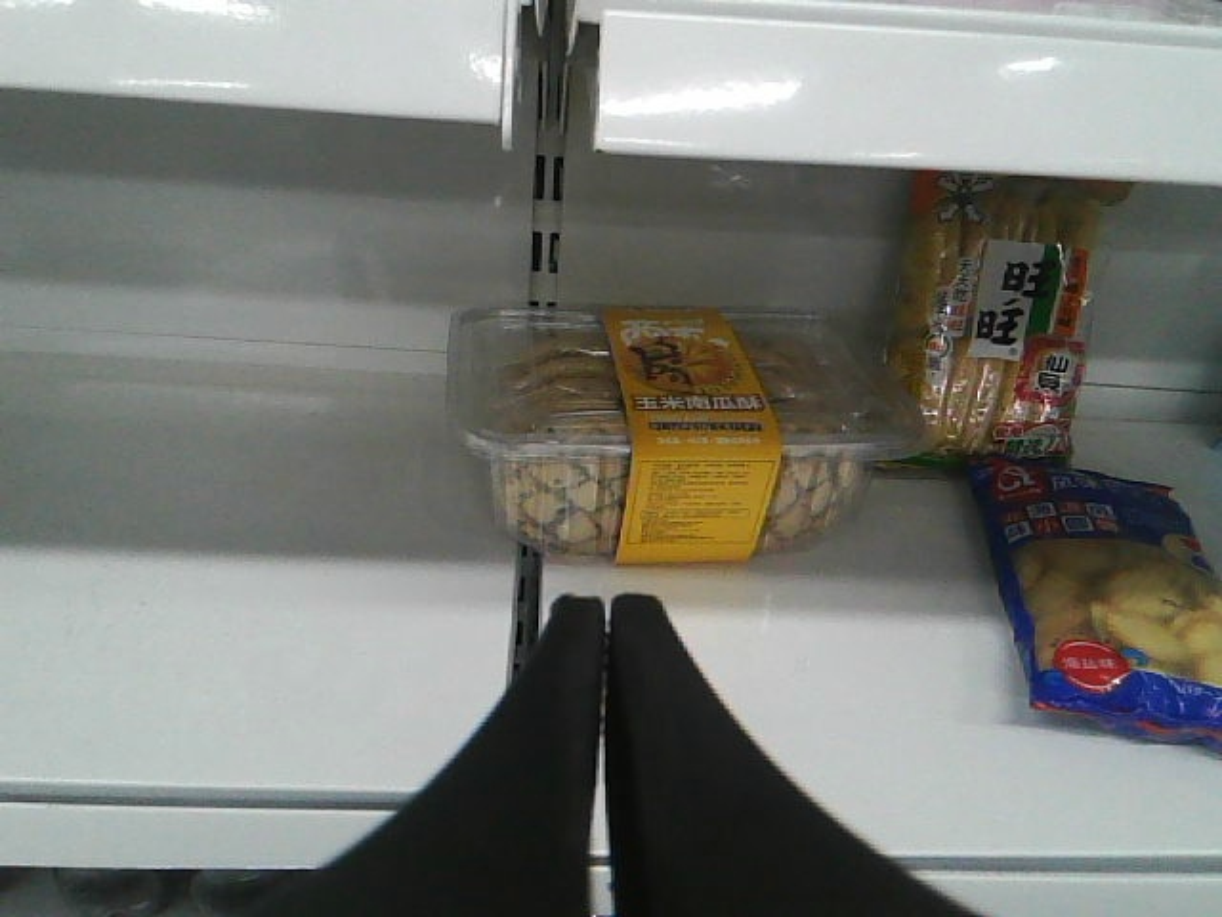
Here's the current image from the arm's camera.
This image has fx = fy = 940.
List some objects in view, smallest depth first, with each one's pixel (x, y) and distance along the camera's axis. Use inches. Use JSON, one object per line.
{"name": "blue snack bag", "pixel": [1110, 595], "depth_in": 18.0}
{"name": "clear plastic food container", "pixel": [535, 394], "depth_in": 18.7}

